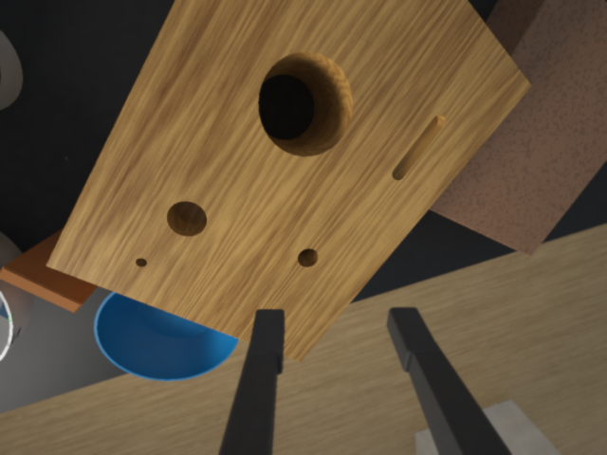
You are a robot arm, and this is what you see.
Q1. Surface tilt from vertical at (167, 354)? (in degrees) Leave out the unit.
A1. 36

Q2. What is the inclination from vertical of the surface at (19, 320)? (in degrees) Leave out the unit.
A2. 4

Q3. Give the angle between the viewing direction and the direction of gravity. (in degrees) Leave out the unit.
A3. 25

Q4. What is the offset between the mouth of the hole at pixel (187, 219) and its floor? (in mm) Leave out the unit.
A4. 16

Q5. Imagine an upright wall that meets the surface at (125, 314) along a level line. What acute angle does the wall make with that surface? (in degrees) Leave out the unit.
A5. 38

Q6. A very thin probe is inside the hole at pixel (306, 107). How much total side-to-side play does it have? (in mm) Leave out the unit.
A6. 40

